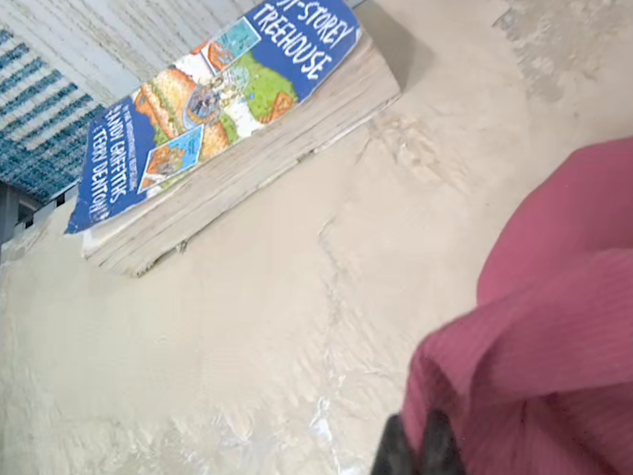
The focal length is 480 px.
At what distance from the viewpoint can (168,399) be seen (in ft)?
0.93

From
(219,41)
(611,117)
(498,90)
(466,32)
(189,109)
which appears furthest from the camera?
(219,41)

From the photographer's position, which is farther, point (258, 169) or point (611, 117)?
point (258, 169)

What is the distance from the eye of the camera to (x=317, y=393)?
24.1 cm

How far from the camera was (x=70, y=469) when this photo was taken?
295 millimetres

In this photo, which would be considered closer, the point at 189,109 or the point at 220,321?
the point at 220,321

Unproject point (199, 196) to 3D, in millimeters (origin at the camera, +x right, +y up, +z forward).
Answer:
(-63, 24, 295)

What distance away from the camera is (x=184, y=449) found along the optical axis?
265mm

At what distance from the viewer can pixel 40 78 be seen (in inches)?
16.19

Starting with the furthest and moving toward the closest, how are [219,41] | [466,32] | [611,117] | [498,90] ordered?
[219,41] → [466,32] → [498,90] → [611,117]

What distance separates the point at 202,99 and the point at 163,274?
0.10 m

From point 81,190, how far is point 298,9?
17.1 cm

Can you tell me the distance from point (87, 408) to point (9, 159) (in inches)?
9.76

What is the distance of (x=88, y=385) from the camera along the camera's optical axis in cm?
31.2

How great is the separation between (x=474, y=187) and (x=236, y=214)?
0.482 ft

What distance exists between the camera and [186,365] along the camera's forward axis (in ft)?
0.94

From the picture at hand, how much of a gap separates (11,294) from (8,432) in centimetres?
9.1

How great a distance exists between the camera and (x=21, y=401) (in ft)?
1.09

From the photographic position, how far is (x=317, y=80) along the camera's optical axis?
0.882ft

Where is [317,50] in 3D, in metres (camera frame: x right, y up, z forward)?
(0.001, 0.104, 0.285)

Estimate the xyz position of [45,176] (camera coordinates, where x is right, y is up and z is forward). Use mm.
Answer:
(-229, 54, 479)

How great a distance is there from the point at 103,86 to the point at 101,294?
17.8 centimetres

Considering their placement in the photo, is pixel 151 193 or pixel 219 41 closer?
pixel 151 193
